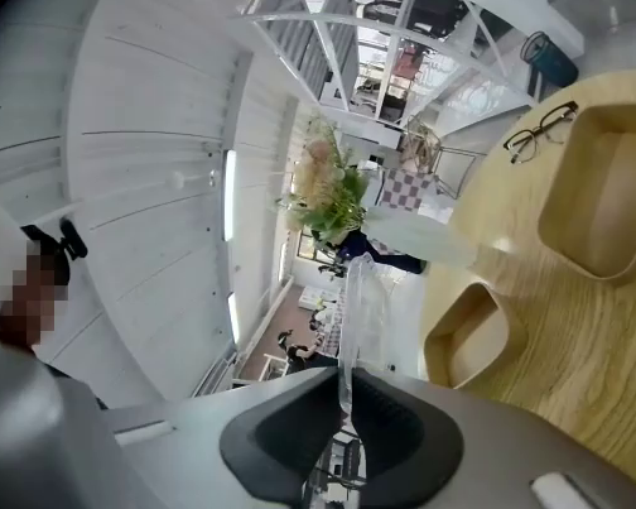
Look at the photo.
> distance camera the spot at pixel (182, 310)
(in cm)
Looks like 240.9 centimetres.
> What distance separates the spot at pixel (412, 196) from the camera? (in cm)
Maybe 136.3 centimetres.
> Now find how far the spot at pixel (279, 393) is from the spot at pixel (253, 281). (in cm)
I get 482.9 centimetres.
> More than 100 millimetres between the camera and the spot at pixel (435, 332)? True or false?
true
